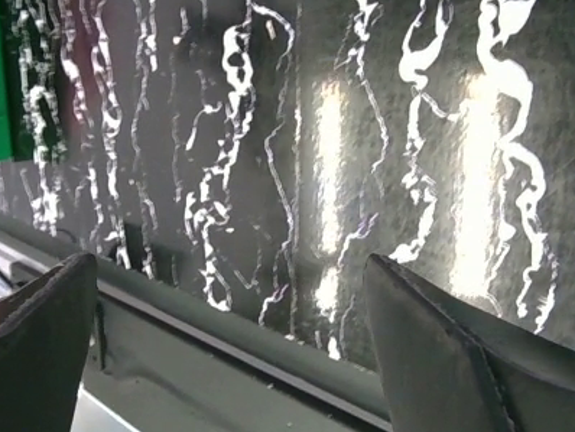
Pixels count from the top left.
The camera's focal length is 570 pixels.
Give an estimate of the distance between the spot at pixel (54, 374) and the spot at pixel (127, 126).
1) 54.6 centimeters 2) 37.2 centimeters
2) 37.2 centimeters
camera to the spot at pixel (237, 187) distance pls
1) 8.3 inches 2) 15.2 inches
2) 15.2 inches
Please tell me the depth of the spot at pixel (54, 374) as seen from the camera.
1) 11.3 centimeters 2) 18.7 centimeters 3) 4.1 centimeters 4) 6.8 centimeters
1) 11.3 centimeters
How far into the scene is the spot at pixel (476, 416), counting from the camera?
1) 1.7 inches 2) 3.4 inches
2) 3.4 inches
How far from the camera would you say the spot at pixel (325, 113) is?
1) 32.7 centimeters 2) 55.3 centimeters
1) 32.7 centimeters
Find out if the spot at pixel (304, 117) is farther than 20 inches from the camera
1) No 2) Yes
1) No
